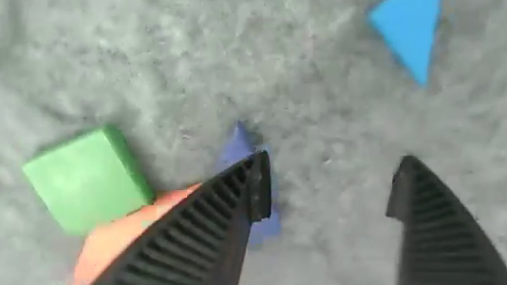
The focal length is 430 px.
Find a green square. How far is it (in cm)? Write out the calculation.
Location: (84, 180)
Edges: (68, 141), (107, 221)
Size in the image = sqrt((107 - 68)^2 + (221 - 141)^2) = 89 px
Physical size: about 3.5 cm
Distance = focal length * physical size / size in the image = 430 * 3.5 / 89 = 16.9 cm
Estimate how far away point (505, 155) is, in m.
0.188
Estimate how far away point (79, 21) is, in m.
0.162
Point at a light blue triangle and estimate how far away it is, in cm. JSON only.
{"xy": [413, 23], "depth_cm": 16.0}
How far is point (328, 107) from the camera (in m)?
0.177
